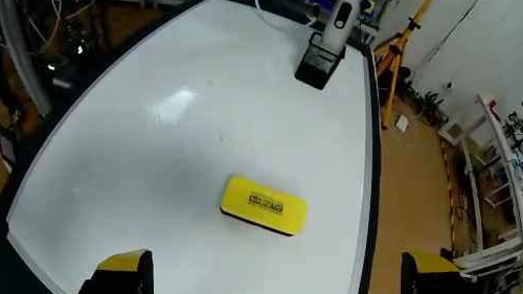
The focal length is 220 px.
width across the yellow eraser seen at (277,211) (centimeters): 5.1
